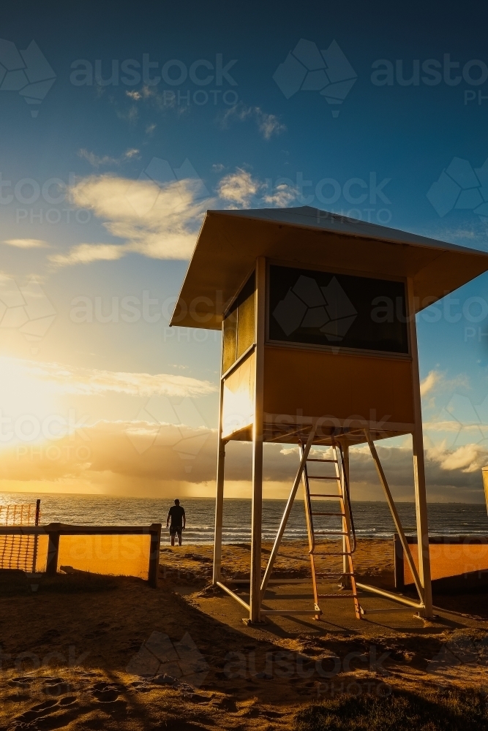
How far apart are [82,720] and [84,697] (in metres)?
0.50

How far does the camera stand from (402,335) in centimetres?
900

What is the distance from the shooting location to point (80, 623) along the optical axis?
7.04 m

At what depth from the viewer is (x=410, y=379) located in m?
8.80

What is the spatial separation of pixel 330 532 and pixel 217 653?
2494mm

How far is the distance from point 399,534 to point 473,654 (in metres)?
2.82

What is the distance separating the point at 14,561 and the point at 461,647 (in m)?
7.94

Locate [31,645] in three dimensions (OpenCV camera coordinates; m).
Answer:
(-2.59, 3.42, 6.14)

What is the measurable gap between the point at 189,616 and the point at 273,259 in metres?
5.87

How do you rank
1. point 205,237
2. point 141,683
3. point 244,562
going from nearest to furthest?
1. point 141,683
2. point 205,237
3. point 244,562

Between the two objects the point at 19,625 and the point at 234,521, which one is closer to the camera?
the point at 19,625

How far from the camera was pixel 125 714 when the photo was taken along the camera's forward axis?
4.29m

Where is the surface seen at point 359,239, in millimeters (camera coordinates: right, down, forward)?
(1837, -2006, 8000)

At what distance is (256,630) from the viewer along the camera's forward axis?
7164 millimetres

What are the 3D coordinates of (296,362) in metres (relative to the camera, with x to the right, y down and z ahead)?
(0.87, -0.04, 8.35)

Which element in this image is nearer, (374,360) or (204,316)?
(374,360)

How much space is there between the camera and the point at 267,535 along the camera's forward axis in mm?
50875

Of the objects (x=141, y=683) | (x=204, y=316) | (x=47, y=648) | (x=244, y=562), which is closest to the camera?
(x=141, y=683)

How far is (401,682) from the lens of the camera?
514 centimetres

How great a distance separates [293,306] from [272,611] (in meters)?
4.89

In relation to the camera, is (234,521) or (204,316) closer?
(204,316)

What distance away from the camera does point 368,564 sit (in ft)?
43.9

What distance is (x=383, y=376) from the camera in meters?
8.70
